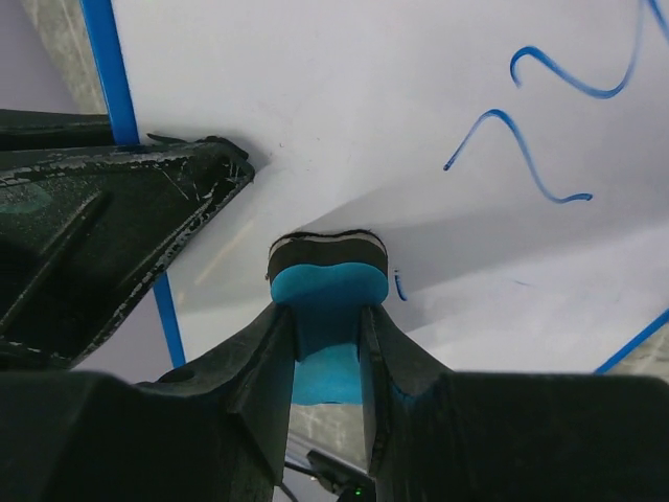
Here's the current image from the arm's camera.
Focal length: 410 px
Question: is point column 291, row 117 further away than 0.05 m from cam
(yes/no)
Answer: yes

Question: How far away from the viewer does point column 33, row 24 sit?
Answer: 0.464 m

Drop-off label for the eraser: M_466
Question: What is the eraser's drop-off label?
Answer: It is M_466.

Question: Which of point column 356, row 310 and point column 262, row 352 is at the greater distance from the camera?
Answer: point column 356, row 310

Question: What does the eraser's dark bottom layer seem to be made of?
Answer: It seems to be made of felt or foam.

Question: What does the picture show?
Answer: A black gripper holds a blue eraser over a white board with blue edges and wavy blue marks, with another dark piece of equipment at the left.

Question: Does point column 316, row 446 or the blue eraser near column 325, row 274 sit farther from the camera?
Answer: point column 316, row 446

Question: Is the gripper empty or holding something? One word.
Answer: Holding

